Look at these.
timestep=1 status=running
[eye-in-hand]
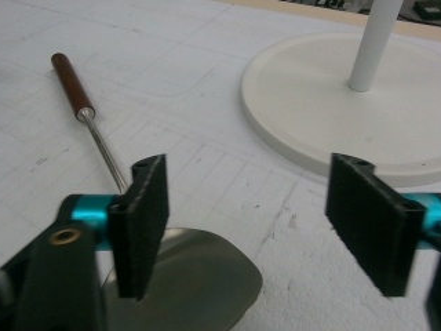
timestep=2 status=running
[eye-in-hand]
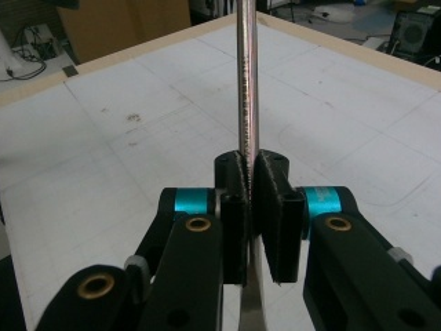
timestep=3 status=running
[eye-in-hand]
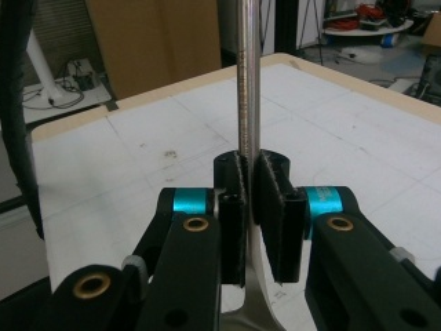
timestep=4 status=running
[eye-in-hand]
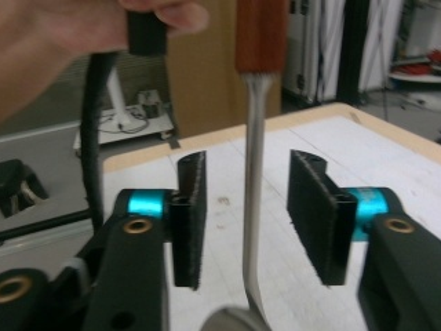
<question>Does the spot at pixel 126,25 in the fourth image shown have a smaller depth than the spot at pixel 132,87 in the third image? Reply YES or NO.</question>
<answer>YES</answer>
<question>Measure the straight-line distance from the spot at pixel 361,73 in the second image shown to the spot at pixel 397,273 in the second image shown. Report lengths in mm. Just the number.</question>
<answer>441</answer>
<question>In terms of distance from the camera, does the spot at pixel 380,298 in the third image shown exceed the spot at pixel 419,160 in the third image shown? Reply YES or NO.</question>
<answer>NO</answer>
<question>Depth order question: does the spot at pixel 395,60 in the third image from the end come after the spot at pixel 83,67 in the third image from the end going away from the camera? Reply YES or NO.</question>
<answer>NO</answer>
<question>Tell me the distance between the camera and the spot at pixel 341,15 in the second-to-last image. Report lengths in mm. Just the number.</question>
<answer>2711</answer>
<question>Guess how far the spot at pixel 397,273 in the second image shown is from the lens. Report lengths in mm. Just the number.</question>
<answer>54</answer>
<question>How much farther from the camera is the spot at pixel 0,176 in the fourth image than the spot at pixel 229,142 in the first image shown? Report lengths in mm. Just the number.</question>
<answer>181</answer>
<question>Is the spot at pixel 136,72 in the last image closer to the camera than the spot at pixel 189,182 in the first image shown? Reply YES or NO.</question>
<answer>NO</answer>
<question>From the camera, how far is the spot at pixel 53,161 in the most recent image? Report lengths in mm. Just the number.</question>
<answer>2108</answer>
